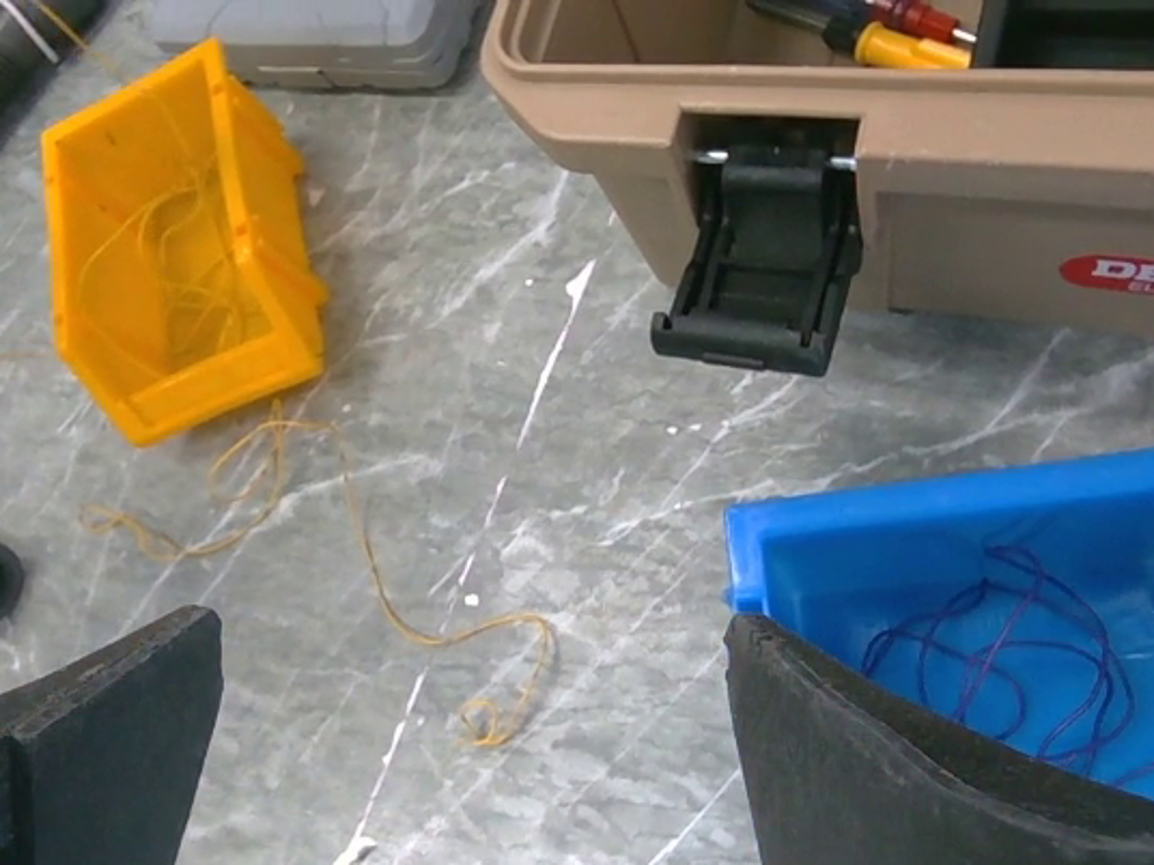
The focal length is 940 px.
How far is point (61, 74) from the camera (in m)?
0.64
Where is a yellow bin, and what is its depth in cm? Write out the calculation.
Location: (188, 291)
Endpoints: (115, 95), (240, 406)
Span in the image = √((240 − 115)² + (406 − 95)²) = 335 px
Actual span ≈ 18.5 cm
Distance = focal length × actual span ÷ span in the image = 940 × 18.5 ÷ 335 = 51.9 cm
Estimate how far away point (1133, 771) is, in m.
0.33
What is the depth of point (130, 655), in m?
0.12
